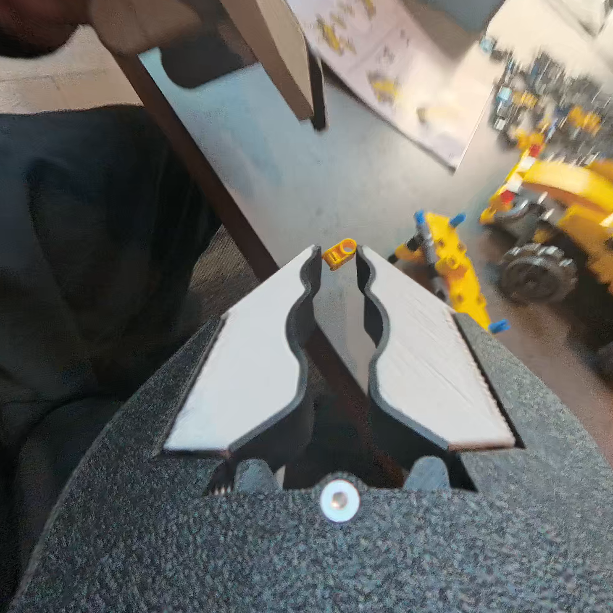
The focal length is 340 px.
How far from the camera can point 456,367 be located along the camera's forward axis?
0.078 m

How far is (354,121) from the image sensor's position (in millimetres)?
215

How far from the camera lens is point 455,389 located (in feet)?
0.240

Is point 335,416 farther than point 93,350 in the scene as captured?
No

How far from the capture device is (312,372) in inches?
15.72

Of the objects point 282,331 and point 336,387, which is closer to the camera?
point 282,331

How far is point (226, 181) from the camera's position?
6.79 inches

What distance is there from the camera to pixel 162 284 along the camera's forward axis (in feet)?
1.197

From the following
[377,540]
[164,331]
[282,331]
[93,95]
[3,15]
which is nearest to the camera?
[377,540]

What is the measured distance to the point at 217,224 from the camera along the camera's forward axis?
0.426 meters

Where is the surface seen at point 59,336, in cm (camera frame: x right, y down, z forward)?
(-16.3, 1.8, 25.0)

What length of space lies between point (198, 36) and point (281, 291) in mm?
120

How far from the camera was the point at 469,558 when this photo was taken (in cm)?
4.6

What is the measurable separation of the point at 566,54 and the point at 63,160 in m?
0.551

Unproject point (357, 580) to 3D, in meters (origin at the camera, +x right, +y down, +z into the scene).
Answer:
(0.007, 0.035, 0.046)

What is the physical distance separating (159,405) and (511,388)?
0.076m

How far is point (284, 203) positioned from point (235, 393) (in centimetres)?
12.4
